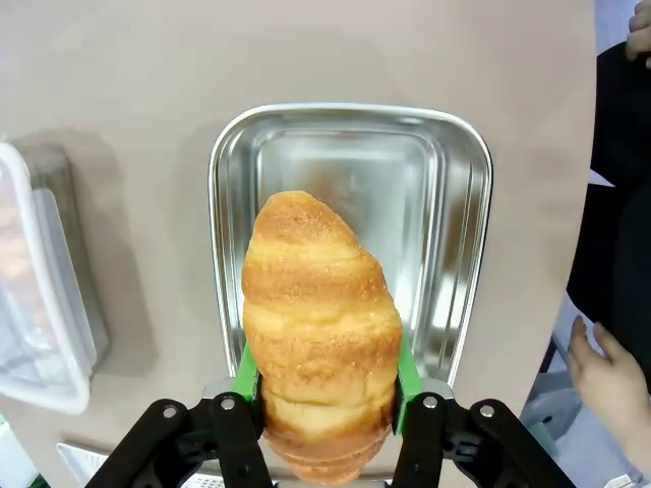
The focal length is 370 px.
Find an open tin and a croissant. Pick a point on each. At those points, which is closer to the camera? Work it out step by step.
Open tin: at (458, 203), depth ~ 19.0 cm
Croissant: at (320, 325), depth ~ 10.6 cm
Comparison: 10.6 < 19.0
Closer: croissant
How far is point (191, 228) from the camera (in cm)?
22.0
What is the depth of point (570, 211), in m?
0.218
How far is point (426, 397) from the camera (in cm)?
10.1
